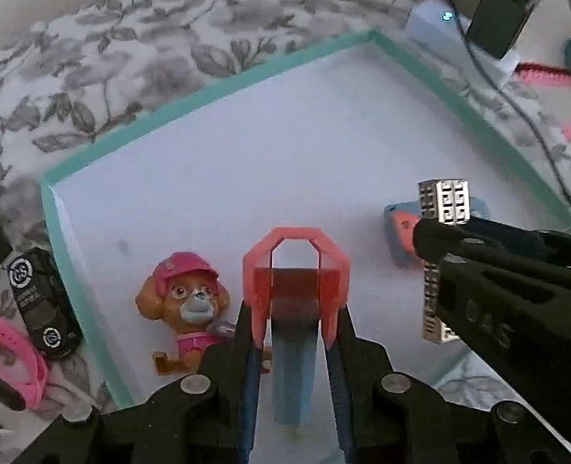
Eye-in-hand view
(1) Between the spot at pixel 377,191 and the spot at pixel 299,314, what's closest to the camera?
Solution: spot at pixel 299,314
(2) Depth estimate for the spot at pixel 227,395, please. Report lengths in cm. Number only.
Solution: 8.1
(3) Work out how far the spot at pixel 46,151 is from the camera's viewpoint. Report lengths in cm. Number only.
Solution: 25.5
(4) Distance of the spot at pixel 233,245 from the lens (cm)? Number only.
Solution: 22.7
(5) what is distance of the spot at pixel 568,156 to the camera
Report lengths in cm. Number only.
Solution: 27.6
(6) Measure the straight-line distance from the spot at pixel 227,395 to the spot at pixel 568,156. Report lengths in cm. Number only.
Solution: 34.9
